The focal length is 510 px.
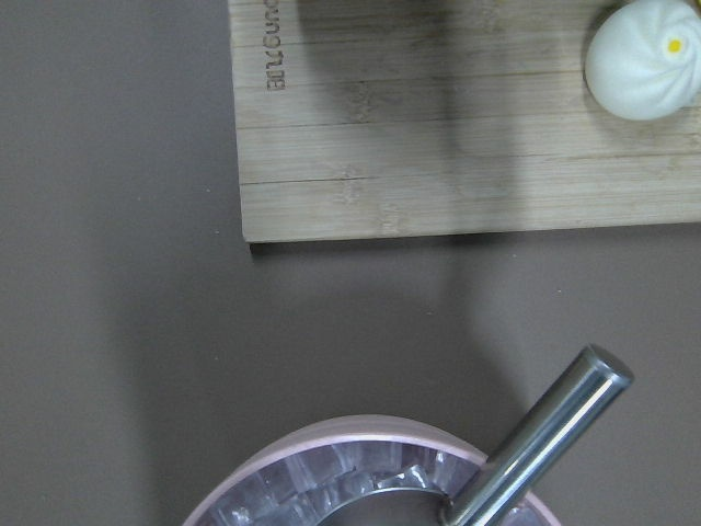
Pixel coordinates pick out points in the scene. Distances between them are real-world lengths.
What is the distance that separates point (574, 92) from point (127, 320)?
292 millimetres

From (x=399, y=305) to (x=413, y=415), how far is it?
0.069 metres

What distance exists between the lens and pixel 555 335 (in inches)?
12.00

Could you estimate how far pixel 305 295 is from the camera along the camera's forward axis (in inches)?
12.06

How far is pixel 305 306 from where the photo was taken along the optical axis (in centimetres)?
30.7

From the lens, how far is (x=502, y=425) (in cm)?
30.9

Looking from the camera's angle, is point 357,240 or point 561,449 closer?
point 561,449

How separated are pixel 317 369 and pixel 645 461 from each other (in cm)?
20.9

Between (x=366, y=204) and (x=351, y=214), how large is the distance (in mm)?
10

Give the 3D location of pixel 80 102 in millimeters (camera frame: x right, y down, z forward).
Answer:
(-162, -95, 301)

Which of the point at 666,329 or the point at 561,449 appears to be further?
the point at 666,329

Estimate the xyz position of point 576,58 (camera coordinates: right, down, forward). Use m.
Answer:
(0.124, -0.112, 0.278)

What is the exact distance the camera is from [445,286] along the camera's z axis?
0.304 metres

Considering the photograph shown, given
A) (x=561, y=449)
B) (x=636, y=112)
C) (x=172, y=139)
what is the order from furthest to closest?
(x=172, y=139), (x=636, y=112), (x=561, y=449)

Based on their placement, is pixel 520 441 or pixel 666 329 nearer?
pixel 520 441

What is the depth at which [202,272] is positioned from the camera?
0.307 meters

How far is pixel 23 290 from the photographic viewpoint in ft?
1.017

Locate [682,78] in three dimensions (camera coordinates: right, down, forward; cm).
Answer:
(16.2, -9.0, 24.7)

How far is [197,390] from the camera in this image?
1.023 feet

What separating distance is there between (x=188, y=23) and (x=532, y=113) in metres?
0.205

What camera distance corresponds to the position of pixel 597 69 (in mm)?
263

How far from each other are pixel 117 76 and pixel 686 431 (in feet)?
1.324

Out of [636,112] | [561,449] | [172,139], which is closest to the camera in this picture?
[561,449]
